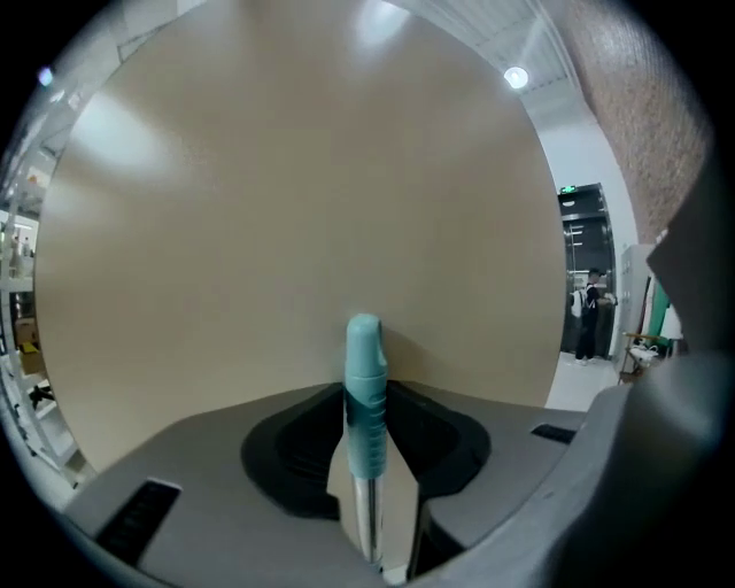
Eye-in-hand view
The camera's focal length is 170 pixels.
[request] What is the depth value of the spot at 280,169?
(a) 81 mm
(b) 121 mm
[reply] a
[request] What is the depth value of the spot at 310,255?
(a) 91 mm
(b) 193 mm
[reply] a
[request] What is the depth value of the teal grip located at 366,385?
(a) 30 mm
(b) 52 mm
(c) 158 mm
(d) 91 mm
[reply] d
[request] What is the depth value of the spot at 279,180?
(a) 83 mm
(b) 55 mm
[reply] a
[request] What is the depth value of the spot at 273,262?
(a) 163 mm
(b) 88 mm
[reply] b
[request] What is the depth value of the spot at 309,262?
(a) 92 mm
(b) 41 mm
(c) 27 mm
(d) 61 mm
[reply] a
